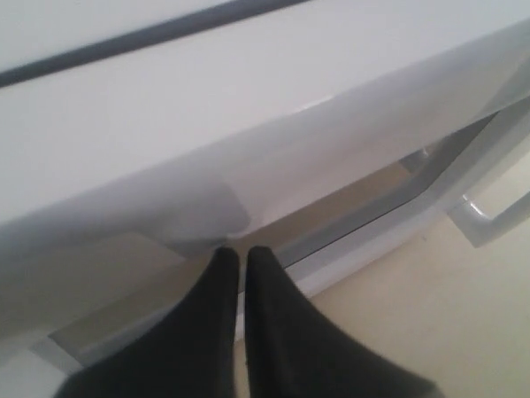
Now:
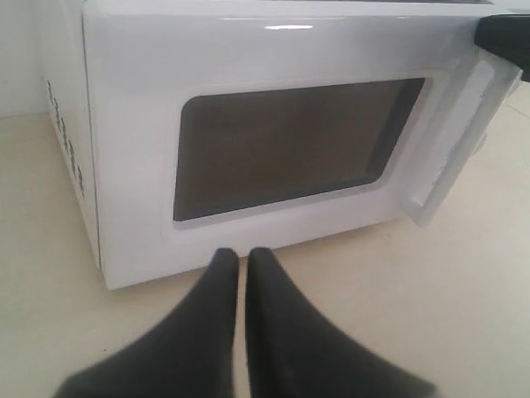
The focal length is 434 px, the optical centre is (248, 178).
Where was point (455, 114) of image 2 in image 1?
out of view
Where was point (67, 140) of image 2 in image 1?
out of view
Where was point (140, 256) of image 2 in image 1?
out of view
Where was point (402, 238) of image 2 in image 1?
[437, 243]
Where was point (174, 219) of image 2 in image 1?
hidden
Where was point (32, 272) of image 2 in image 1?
out of view
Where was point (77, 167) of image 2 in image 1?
out of view
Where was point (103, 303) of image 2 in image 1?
out of view
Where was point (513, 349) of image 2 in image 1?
out of view
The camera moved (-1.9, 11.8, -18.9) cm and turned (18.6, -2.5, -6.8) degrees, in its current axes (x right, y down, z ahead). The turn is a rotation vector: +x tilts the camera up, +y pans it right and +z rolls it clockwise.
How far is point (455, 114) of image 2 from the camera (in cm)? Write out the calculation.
Same point in image 1: out of view, so can't triangulate
Estimated depth ≈ 42.5 cm
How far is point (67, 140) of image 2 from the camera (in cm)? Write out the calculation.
Same point in image 1: out of view, so can't triangulate
Estimated depth ≈ 43.3 cm
